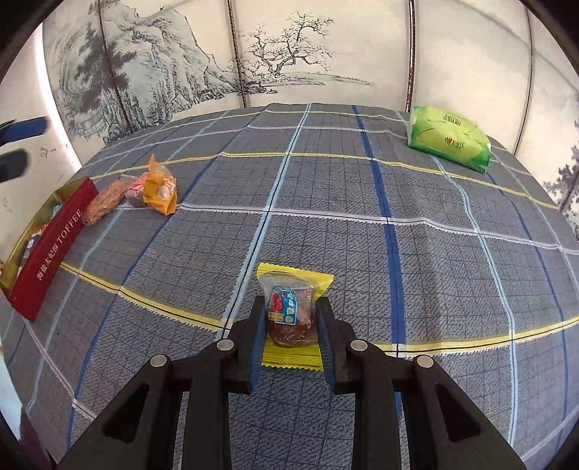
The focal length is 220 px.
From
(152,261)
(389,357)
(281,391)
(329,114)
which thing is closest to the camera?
(389,357)

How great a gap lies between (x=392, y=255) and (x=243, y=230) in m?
0.120

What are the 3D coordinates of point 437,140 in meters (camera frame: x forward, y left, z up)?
(0.238, -0.208, 0.148)

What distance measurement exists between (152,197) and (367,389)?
244 millimetres

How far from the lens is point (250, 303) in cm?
13.9

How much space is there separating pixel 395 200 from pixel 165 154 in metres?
0.374

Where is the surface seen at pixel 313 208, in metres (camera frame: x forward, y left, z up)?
(0.194, -0.020, 0.032)

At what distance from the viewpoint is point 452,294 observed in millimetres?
125

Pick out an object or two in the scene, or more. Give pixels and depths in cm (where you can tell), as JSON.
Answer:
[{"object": "red toffee box", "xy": [51, 242]}, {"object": "yellow-edged snack packet", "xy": [291, 311], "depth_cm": 10.7}, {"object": "plaid tablecloth", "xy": [362, 235], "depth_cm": 16.9}, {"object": "green tissue pack", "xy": [449, 137], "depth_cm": 22.7}, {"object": "painted folding screen", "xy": [253, 54]}]

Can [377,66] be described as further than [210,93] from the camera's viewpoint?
No

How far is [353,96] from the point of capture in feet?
1.679

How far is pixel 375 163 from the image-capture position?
24.2cm

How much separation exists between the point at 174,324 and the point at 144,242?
0.335ft

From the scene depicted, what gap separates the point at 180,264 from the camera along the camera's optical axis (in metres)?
0.164

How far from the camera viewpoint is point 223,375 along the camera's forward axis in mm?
65

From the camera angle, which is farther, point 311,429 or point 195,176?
point 195,176

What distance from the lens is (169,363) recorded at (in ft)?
0.215

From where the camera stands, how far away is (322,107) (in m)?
0.426
